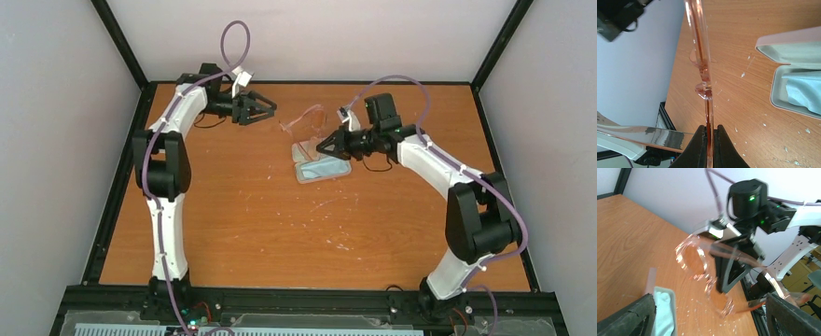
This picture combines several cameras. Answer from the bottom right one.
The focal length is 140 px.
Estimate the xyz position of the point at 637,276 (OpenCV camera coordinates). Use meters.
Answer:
(-0.185, 0.064, 0.358)

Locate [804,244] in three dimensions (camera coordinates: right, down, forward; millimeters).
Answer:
(332, -29, 467)

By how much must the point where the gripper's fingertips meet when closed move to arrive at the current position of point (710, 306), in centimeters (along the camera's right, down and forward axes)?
(0.8, 13.8, 34.2)

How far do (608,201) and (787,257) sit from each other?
72.6 cm

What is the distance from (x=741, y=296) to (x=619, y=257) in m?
0.484

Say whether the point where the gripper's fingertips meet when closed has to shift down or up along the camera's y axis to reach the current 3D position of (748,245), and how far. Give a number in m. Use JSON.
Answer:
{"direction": "up", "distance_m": 0.048}

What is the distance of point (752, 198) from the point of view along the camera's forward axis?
0.260 metres

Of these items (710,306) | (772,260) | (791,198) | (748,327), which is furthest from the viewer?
(772,260)

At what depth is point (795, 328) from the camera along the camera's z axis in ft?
0.199

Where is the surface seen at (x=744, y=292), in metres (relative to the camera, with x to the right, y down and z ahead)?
(0.172, 0.186, 0.644)

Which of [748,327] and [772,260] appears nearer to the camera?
[748,327]

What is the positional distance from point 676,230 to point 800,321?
0.699 meters

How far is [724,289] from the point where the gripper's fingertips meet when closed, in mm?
140

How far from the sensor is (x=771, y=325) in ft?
0.273

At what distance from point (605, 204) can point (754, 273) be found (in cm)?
80.4

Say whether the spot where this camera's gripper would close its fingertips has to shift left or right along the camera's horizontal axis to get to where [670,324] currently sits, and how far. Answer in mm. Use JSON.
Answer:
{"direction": "left", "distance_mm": 82}

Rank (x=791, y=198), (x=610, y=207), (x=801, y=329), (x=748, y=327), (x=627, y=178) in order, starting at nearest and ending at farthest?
1. (x=801, y=329)
2. (x=748, y=327)
3. (x=610, y=207)
4. (x=627, y=178)
5. (x=791, y=198)

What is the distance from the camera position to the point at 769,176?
2.232 feet

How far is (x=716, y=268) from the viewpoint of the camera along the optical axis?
0.817 ft

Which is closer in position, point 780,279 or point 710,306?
point 710,306

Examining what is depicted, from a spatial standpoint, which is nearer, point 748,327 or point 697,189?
point 748,327

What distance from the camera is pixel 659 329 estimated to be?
0.276 metres

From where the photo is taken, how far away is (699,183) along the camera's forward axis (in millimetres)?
686

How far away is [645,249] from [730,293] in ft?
1.211

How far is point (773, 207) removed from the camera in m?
0.316

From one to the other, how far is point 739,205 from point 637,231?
0.397 m

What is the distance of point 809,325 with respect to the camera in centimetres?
5.5
